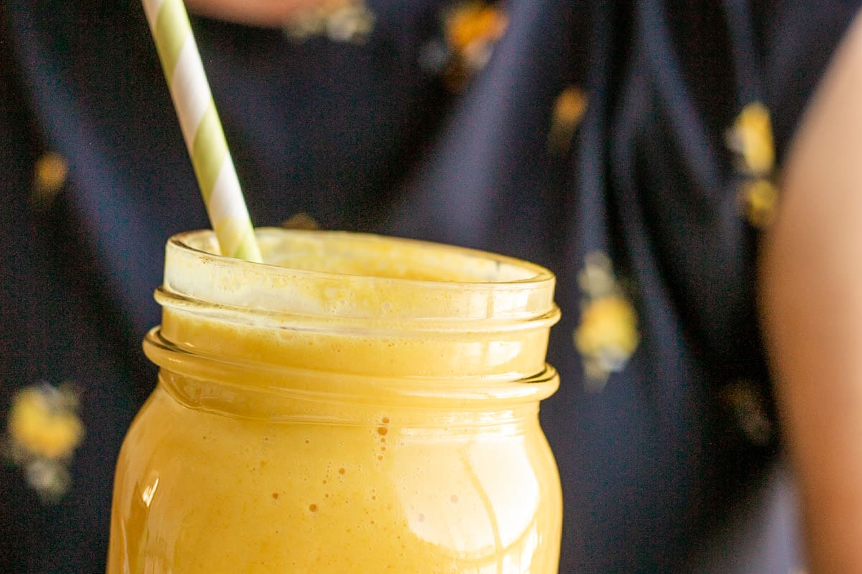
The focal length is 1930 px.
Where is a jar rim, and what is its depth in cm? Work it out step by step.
Position in the image: (358, 281)
Endpoints: (166, 270), (551, 293)
Size in pixels = √((551 - 166)² + (293 - 270)²) = 386 px
Real size ≈ 6.8 cm
Depth = focal length · real size / size in pixels = 1930 · 6.8 / 386 = 34.0 cm
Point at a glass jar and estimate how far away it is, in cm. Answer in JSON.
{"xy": [315, 552], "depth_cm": 33.2}
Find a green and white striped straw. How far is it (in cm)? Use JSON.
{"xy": [181, 61], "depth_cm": 34.7}
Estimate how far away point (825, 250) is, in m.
0.512
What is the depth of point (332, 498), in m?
0.332
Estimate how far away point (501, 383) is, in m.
0.344
